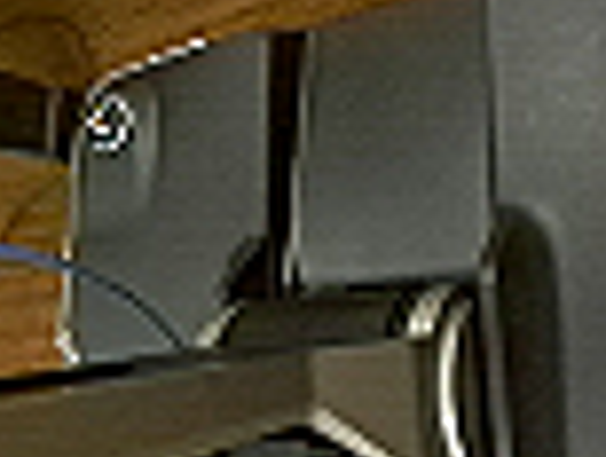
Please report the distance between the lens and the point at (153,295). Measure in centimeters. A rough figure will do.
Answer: Roughly 62 cm from the viewpoint.
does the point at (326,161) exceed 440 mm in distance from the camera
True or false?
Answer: True.
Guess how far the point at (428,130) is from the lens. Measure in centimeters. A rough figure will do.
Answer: Estimated at 53 cm.
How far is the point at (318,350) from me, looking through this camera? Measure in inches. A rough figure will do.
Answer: Looks like 13 in.
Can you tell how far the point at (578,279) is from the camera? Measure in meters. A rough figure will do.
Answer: Roughly 0.41 m from the viewpoint.
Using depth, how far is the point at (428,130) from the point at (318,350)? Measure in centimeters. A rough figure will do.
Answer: Around 26 cm, point to point.
